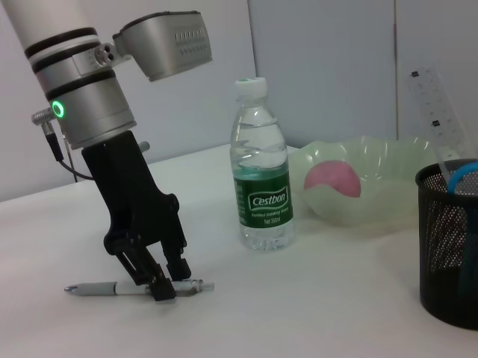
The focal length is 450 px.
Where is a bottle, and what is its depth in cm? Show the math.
Pixel: (261, 175)
Endpoints: (251, 79), (269, 250)
Span in pixels = √((269 − 251)² + (250 − 79)²) = 172 px
Actual span ≈ 17.8 cm
Distance = focal length × actual span ÷ span in pixels = 450 × 17.8 ÷ 172 = 46.6 cm
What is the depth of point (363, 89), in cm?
68.7
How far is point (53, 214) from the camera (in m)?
0.682
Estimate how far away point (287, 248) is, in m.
0.483
